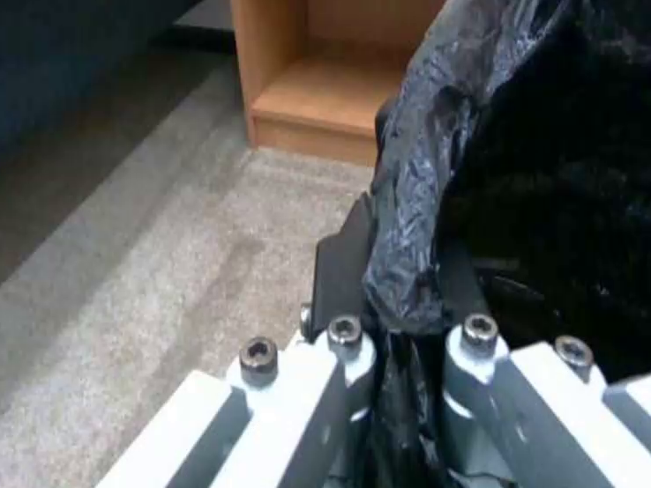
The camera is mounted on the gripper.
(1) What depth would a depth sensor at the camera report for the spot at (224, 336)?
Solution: 588 millimetres
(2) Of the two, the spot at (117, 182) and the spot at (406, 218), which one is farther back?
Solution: the spot at (117, 182)
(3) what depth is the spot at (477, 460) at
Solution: 95 millimetres
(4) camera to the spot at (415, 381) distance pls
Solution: 97 millimetres
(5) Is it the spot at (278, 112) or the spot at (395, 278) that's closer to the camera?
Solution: the spot at (395, 278)
